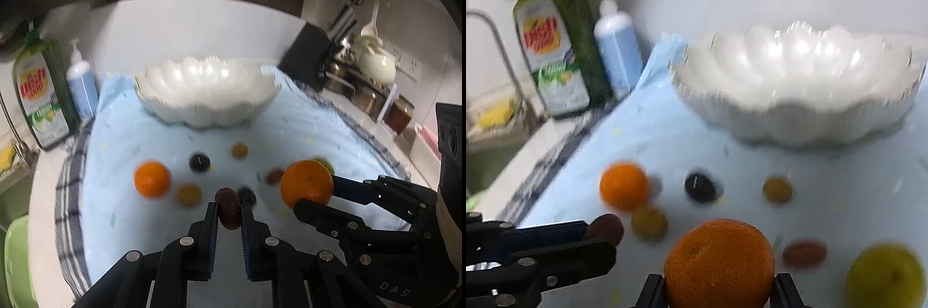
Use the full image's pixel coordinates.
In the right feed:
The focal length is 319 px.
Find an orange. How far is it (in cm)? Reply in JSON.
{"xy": [718, 273], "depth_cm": 10.5}
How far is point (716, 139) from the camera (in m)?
0.33
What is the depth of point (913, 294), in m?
0.13
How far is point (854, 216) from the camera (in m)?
0.22
